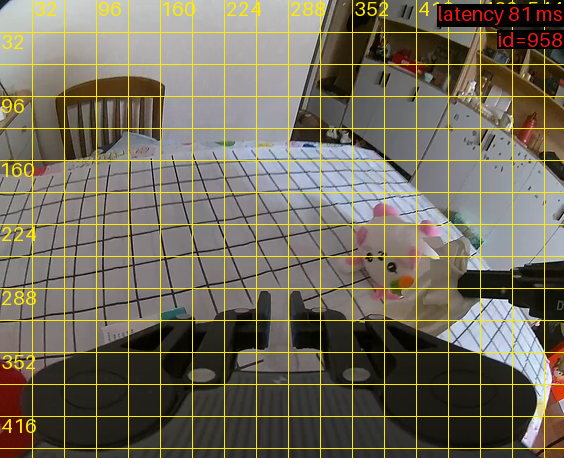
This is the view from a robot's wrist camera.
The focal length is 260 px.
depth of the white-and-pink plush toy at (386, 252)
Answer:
29.0 cm.
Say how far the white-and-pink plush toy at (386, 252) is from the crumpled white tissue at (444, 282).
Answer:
11.7 cm.
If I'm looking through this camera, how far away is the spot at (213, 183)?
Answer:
39.8 cm.
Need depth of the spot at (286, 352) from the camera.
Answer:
23.7 cm.
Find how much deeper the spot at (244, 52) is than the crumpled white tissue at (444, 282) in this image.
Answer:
76.7 cm.
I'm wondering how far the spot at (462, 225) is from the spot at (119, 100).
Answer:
223.5 cm.
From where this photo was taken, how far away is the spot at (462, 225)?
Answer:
166.9 cm.
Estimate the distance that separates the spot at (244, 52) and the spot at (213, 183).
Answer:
90.1 cm.
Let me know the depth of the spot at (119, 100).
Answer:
76.6 cm.
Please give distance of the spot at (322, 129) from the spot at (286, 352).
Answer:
279.9 cm.
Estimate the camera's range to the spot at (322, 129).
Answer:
269.3 cm.
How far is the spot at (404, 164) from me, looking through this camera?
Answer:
207.2 cm.
